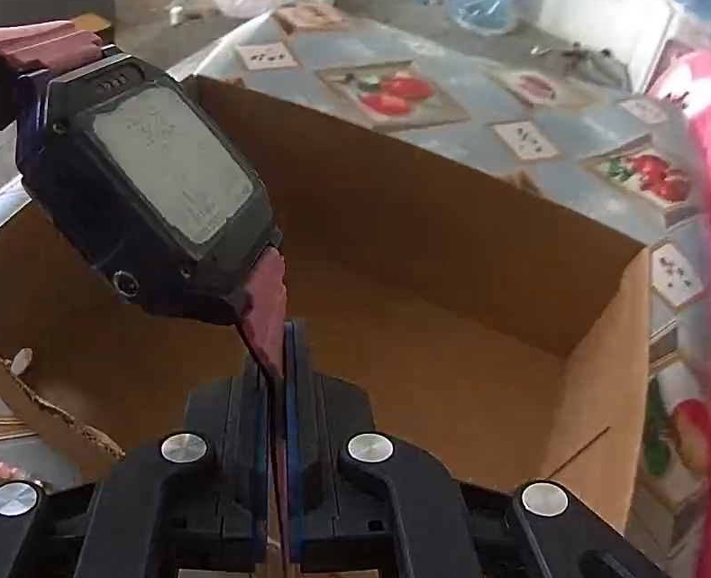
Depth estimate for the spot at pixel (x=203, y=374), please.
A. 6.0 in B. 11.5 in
B. 11.5 in
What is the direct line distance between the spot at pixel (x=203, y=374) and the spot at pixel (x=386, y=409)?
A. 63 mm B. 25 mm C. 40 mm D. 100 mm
D. 100 mm
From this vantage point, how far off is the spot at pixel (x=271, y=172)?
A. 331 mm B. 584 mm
A. 331 mm
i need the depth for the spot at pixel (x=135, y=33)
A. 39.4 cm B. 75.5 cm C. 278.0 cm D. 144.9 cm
D. 144.9 cm
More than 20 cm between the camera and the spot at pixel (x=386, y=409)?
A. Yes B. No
A. Yes
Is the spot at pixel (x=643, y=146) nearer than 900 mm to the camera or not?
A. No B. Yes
B. Yes
